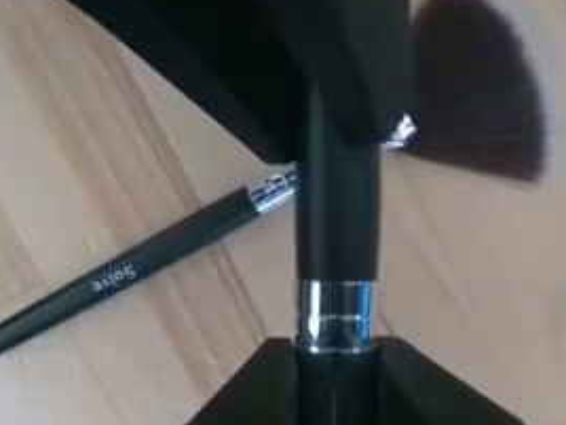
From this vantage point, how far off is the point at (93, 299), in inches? 6.6 in.
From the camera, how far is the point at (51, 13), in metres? 0.166 m.
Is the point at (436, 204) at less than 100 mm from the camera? No.
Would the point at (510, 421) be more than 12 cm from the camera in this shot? No.
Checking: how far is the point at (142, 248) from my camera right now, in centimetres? 16.4 cm.
